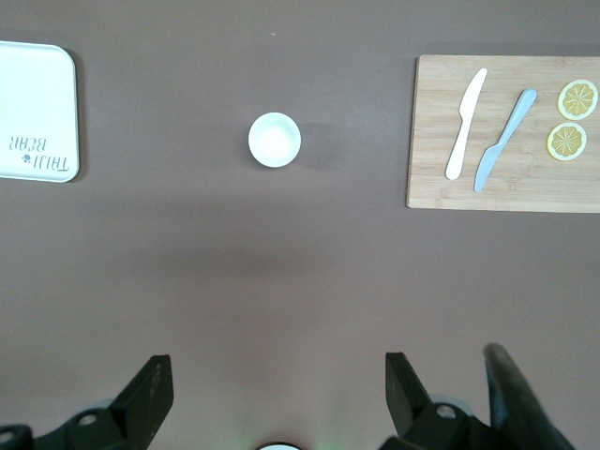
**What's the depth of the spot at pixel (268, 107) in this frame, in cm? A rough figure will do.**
59 centimetres

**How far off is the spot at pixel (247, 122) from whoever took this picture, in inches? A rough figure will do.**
24 inches

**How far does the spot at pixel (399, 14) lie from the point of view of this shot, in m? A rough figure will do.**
0.56 metres

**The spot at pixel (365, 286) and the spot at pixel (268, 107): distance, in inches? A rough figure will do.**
14 inches

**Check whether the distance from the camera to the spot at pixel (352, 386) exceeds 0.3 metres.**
yes

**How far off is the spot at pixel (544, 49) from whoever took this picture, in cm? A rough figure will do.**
56 centimetres

